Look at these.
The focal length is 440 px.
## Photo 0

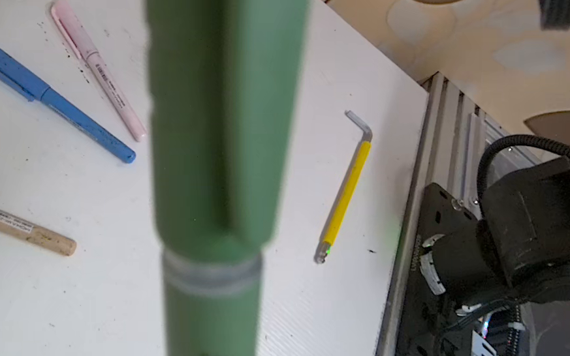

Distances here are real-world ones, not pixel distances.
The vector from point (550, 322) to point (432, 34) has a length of 0.359 metres.
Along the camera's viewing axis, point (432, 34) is 0.646 metres out.
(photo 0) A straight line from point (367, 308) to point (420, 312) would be 0.054 metres long.
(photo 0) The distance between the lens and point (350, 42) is 0.578 metres.
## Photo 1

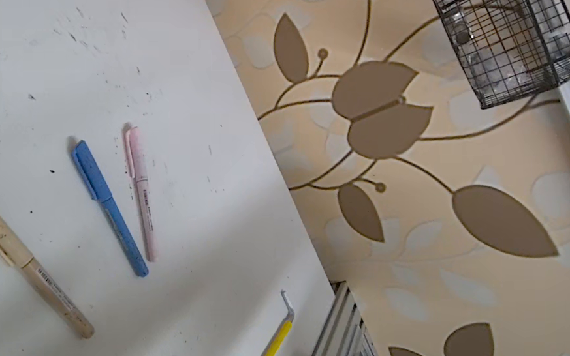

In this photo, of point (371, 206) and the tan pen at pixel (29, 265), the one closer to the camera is the tan pen at pixel (29, 265).
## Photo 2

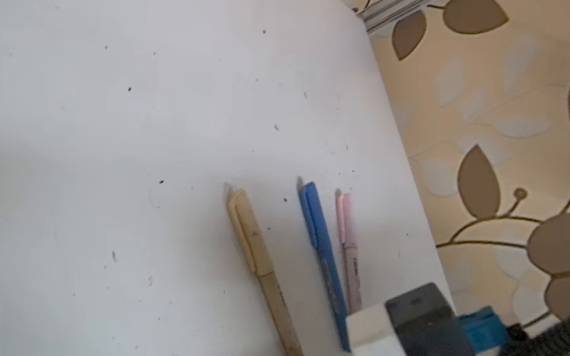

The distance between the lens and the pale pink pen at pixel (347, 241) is 0.452 metres.
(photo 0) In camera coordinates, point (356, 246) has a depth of 0.425 metres.
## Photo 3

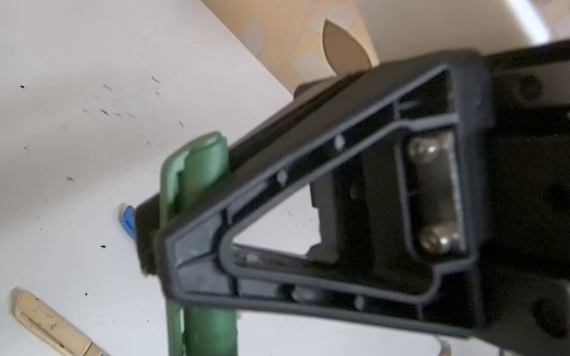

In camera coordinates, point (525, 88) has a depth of 0.113 metres.
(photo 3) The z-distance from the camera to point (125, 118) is 0.440 metres.
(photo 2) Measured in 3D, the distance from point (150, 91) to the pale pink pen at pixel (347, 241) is 0.254 metres.
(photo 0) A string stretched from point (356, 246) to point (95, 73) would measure 0.273 metres.
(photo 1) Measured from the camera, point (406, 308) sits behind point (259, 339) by 0.271 metres.
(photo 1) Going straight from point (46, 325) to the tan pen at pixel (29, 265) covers 0.046 metres.
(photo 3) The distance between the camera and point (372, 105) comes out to 0.103 metres.
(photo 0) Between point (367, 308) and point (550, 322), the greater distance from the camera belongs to point (550, 322).
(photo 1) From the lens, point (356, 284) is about 0.848 metres away.
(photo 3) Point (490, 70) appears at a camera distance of 0.114 metres.
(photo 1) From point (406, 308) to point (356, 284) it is 0.088 metres.
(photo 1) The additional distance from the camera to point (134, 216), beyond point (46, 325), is 0.113 metres.
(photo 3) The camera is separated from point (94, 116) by 0.415 metres.
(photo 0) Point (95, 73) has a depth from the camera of 0.333 metres.
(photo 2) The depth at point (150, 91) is 0.276 metres.
